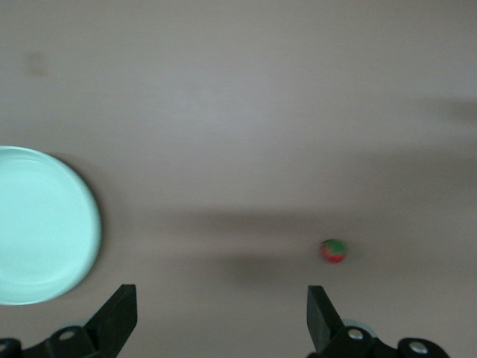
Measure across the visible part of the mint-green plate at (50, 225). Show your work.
Physical size ≈ 18.0 cm
Edge pixels: (50, 156), (50, 298)
Apparent size = 298 - 156 = 142 px
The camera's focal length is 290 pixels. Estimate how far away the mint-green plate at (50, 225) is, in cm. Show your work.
Distance from the camera = focal length · physical size / apparent size = 290 · 18.0 / 142 = 36.8 cm
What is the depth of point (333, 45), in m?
0.371
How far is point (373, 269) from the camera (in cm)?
40.0
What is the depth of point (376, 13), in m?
0.368
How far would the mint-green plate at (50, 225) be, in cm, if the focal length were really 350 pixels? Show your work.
Distance from the camera = focal length · physical size / apparent size = 350 · 18.0 / 142 = 44.4 cm
